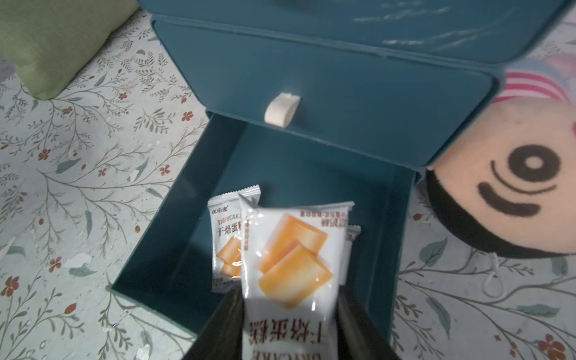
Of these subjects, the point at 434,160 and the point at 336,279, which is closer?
the point at 336,279

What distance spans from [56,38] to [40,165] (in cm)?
18.6

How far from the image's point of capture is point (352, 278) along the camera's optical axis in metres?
0.195

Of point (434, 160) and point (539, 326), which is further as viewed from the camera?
point (539, 326)

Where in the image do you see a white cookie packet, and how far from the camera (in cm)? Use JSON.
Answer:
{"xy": [291, 254], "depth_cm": 9.0}

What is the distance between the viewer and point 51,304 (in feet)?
0.724

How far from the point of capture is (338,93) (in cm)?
12.1

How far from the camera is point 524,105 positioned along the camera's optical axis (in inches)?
5.75

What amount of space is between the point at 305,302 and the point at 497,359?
0.606ft

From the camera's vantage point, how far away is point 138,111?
0.325 m

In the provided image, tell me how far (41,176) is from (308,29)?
1.301 feet

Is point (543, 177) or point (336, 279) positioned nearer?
point (336, 279)

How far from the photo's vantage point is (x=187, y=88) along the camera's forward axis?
1.094 feet

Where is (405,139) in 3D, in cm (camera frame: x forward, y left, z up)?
(13.0, -7.0, 2.3)

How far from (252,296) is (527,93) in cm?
24.3

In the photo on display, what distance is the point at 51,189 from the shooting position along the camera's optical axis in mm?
282

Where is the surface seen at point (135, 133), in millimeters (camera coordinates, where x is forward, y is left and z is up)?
(306, 214, 61)

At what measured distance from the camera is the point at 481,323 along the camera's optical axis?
0.173m
